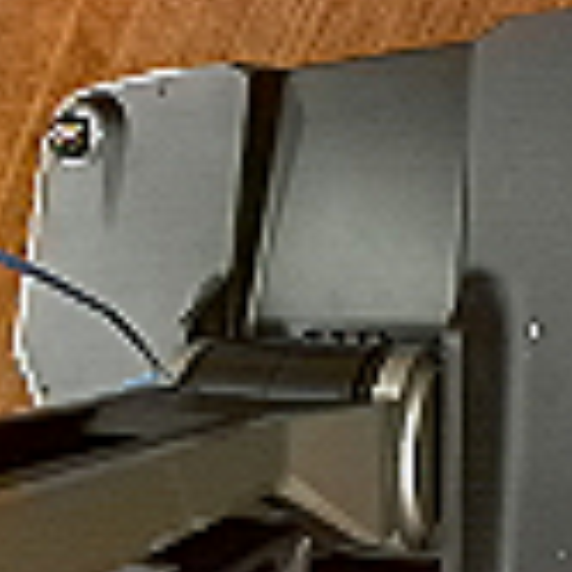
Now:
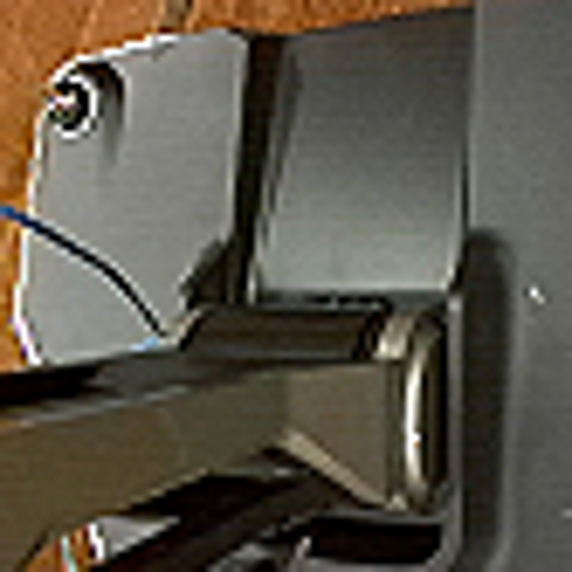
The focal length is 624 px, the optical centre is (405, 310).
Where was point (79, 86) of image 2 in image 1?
[83, 119]
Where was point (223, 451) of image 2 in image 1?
[222, 502]
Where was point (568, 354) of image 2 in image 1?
[566, 393]
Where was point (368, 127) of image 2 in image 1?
[368, 162]
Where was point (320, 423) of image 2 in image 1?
[318, 469]
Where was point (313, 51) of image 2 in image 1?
[314, 86]
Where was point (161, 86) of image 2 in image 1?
[164, 119]
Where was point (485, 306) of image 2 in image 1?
[484, 341]
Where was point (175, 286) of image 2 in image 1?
[175, 319]
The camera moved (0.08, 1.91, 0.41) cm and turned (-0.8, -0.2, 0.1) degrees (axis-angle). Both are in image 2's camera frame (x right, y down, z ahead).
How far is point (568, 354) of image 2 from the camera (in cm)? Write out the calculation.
In image 1: (566, 393)
Lens distortion: small
With the camera's turn undone = (566, 393) rotated by (0.8, 0.2, -0.1) degrees = (568, 384)
Shift in y = 384 - 354 = 30 px
Pixels from centre = 384 - 310 = 74 px
Depth = (focal length * move down - pixels from centre * move ahead) / shift = (624 * 1.91 - 74 * 0.41) / 30 = (1191.84 - 30.34) / 30 = 1161.5 / 30 = 38.7 cm
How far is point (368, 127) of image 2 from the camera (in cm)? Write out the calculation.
In image 1: (368, 162)
Lens distortion: small
With the camera's turn undone = (368, 162) rotated by (0.8, 0.2, -0.1) degrees = (370, 153)
Shift in y = 153 - 127 = 26 px
Pixels from centre = 153 - 310 = -157 px
Depth = (focal length * move down - pixels from centre * move ahead) / shift = (624 * 1.91 - (-157) * 0.41) / 26 = (1191.84 - (-64.37)) / 26 = 1256.21 / 26 = 48.3 cm
